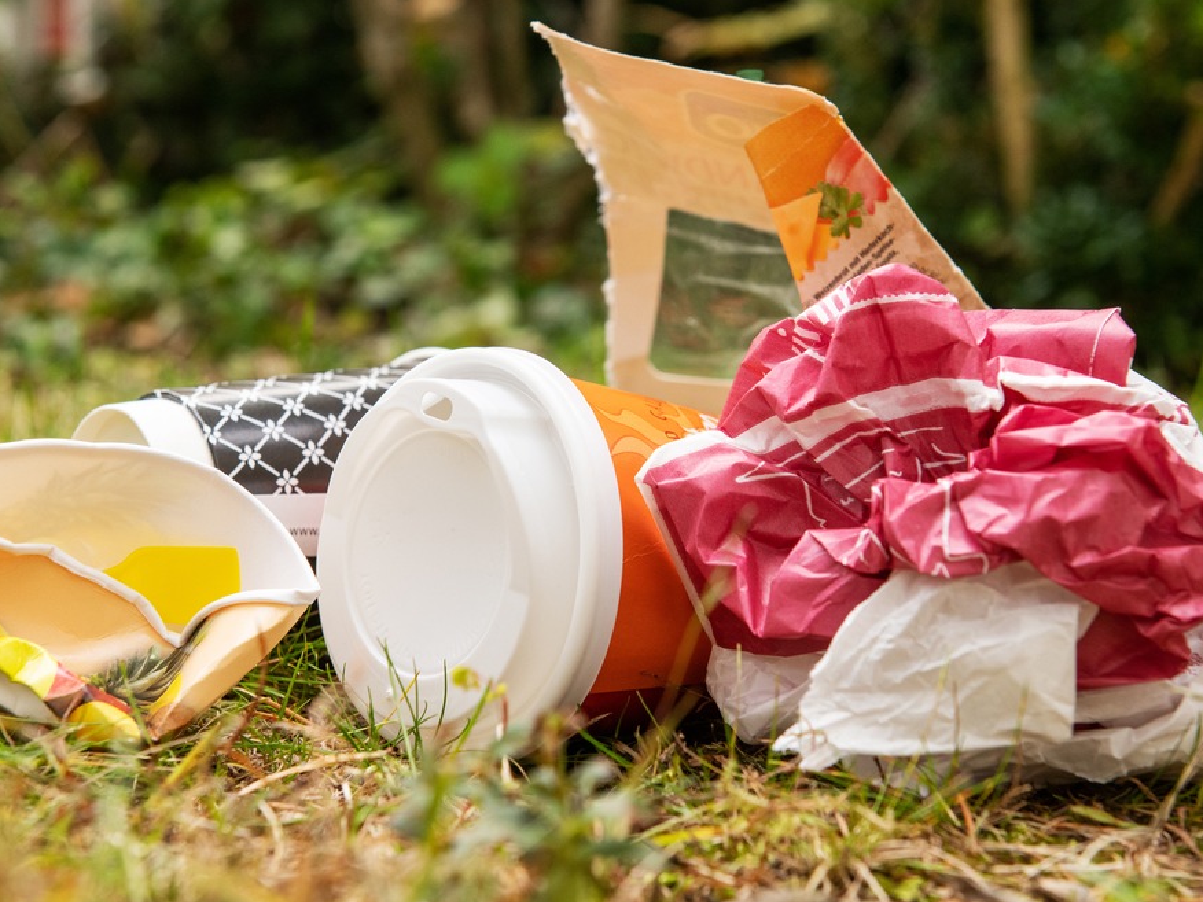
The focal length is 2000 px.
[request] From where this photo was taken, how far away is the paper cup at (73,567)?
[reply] Its depth is about 45 centimetres.
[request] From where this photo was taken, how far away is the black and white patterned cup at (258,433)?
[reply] Its depth is about 51 centimetres.
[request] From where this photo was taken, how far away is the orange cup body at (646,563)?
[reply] Its depth is about 45 centimetres.
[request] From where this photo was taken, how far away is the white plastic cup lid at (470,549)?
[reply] Its depth is about 46 centimetres.
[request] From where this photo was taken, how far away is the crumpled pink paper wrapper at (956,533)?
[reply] Its depth is about 41 centimetres.
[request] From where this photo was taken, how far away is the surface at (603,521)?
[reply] Its depth is about 44 centimetres.
